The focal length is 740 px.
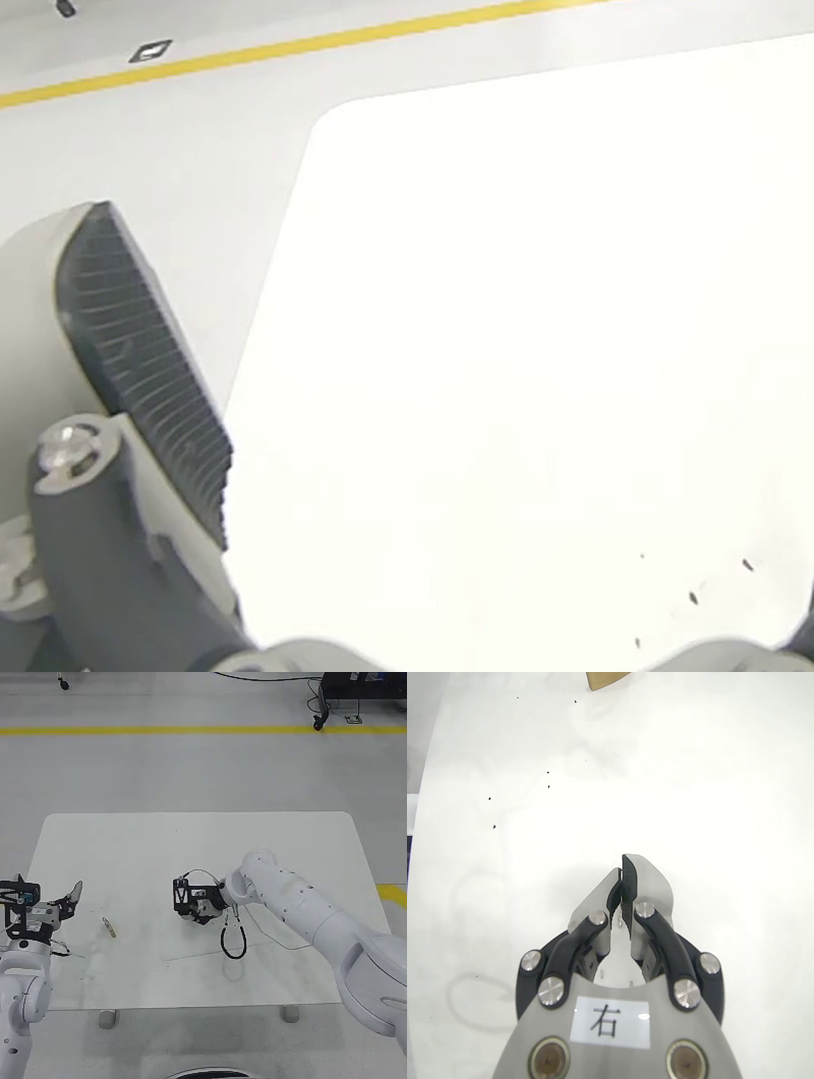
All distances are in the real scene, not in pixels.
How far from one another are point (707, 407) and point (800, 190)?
142 millimetres

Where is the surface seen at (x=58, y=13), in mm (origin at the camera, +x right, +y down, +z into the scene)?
(-1249, -1150, 2668)

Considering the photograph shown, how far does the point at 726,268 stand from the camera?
1.115 feet

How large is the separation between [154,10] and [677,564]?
265.8 cm

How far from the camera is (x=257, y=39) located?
7.024ft

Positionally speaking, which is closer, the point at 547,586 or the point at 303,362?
the point at 547,586

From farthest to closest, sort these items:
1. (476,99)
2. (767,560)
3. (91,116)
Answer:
(91,116), (476,99), (767,560)

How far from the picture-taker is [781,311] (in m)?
0.317

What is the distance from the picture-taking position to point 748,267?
0.336 metres

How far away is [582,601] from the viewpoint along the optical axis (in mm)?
278

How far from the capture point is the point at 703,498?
28.3 centimetres

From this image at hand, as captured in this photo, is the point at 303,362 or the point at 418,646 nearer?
the point at 418,646

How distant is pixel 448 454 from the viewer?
0.331 m

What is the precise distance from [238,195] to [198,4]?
3.611ft

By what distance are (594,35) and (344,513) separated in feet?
5.660

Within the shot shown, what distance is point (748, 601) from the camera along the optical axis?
0.844ft

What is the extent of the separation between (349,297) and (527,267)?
0.316ft

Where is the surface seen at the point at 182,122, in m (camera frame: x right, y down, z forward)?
(-0.577, -0.548, 1.935)

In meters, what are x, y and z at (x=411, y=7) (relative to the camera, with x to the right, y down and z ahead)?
(0.005, -0.951, 2.045)

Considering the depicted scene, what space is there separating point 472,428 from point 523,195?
14.6 centimetres

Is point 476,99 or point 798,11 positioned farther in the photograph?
point 798,11

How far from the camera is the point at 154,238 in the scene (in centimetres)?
166.6

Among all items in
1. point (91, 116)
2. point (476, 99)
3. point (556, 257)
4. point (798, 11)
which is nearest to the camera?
point (556, 257)
